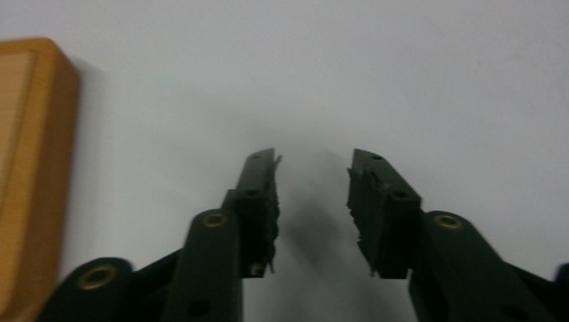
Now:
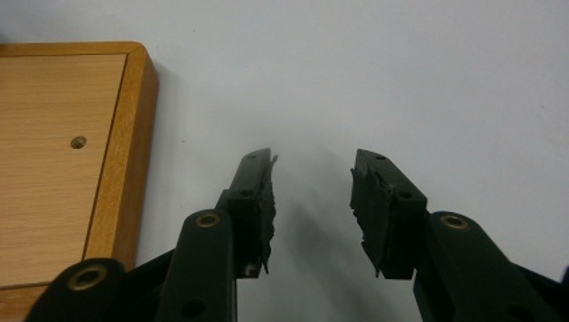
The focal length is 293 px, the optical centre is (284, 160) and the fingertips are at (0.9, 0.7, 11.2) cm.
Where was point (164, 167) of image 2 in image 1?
[89, 166]
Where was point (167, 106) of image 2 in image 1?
[91, 104]
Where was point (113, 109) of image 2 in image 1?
[18, 111]
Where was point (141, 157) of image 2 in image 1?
[59, 159]
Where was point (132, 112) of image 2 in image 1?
[40, 111]
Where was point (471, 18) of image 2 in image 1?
out of view
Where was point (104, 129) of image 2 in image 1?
[4, 133]
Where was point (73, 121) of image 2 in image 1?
out of view
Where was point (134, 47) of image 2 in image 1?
[43, 44]
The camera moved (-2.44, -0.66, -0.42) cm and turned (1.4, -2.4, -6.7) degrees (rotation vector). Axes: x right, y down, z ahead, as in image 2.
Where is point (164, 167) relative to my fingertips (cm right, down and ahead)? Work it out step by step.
Match in image 1: (89, 166)
Lens distortion: small
Without the rotation = (89, 166) rotated by (-1.4, 2.4, 6.7) degrees = (106, 151)
Disparity in x = 106 − 164 = -58 px
Pixels from centre = 106 − 284 = -178 px
Depth = (focal length × move right − pixels from centre × move ahead) ÷ disparity = (293 × (-2.44) − (-178) × (-0.42)) ÷ (-58) = (-714.92 − 74.76) ÷ (-58) = -789.68 ÷ (-58) = 13.6 cm
Right of the camera = (x − centre x) × depth ÷ focal length = (164 − 284) × 13.6 ÷ 293 = -5.6 cm
Down from the camera = (y − centre y) × depth ÷ focal length = (167 − 160) × 13.6 ÷ 293 = 0.3 cm
From the fingertips = (right, down, depth) − fingertips = (-5.6, 0.3, 13.6) − (0.9, 0.7, 11.2) = (-6.5, -0.4, 2.4) cm
If I closed now, would that point be between the fingertips? no
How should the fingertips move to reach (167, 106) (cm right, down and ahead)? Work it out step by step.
Match in image 1: (91, 104)
Lens distortion: small
Without the rotation = (91, 104) rotated by (-1.4, 2.4, 6.7) degrees = (116, 92)
Disparity in x = 116 − 167 = -51 px
Pixels from centre = 116 − 284 = -168 px
Depth = (focal length × move right − pixels from centre × move ahead) ÷ disparity = (293 × (-2.44) − (-168) × (-0.42)) ÷ (-51) = (-714.92 − 70.56) ÷ (-51) = -785.48 ÷ (-51) = 15.4 cm
Right of the camera = (x − centre x) × depth ÷ focal length = (167 − 284) × 15.4 ÷ 293 = -6.1 cm
Down from the camera = (y − centre y) × depth ÷ focal length = (106 − 160) × 15.4 ÷ 293 = -2.8 cm
From the fingertips = (right, down, depth) − fingertips = (-6.1, -2.8, 15.4) − (0.9, 0.7, 11.2) = (-7.0, -3.5, 4.2) cm
If I closed now, would that point be between the fingertips? no
